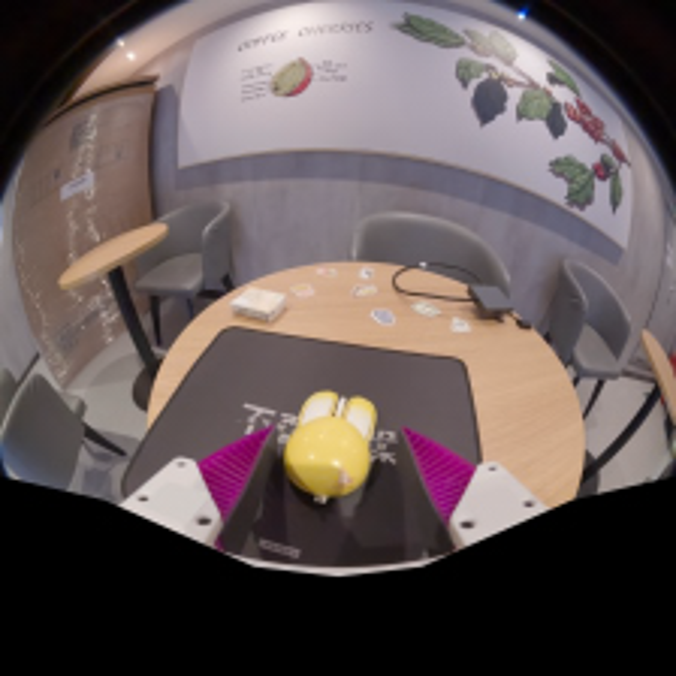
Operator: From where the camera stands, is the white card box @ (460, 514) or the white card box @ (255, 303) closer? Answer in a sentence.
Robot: Looking at the white card box @ (460, 514) and the white card box @ (255, 303), the camera sits closer to the white card box @ (460, 514).
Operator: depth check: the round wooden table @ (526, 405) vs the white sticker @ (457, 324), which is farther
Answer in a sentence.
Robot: As for the round wooden table @ (526, 405) and the white sticker @ (457, 324), the farther away is the white sticker.
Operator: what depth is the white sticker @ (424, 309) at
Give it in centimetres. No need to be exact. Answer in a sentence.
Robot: The white sticker @ (424, 309) appears at a camera distance of 38 centimetres.
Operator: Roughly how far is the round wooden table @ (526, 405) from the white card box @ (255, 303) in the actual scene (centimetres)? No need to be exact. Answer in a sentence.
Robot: From the round wooden table @ (526, 405) to the white card box @ (255, 303) it is 37 centimetres.
